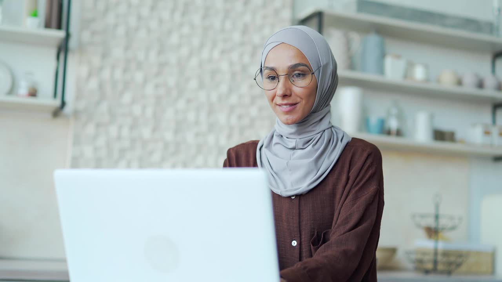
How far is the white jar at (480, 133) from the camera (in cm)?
292.8
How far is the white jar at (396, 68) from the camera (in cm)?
276.4
